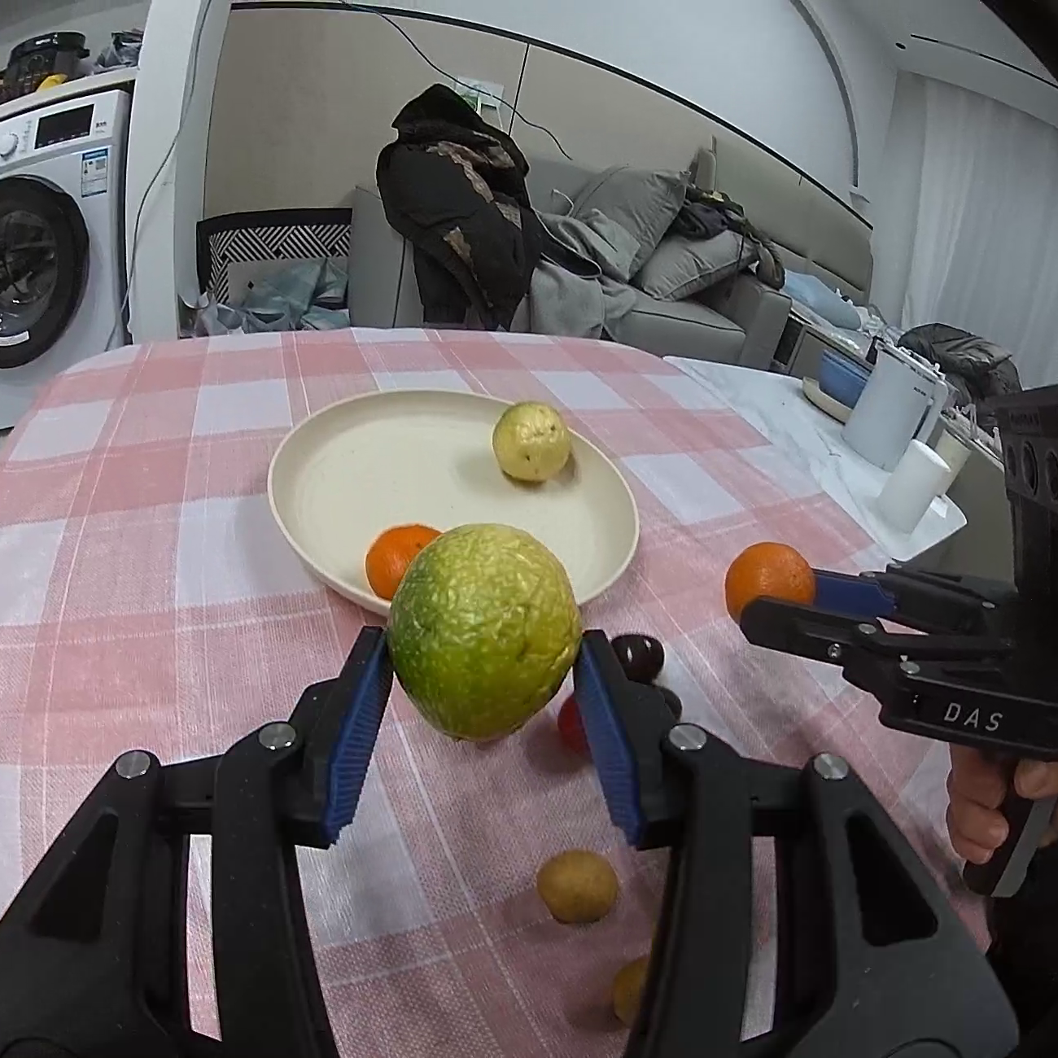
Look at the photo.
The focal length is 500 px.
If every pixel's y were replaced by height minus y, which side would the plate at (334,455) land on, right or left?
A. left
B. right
A
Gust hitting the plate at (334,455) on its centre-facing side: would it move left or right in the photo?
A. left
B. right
A
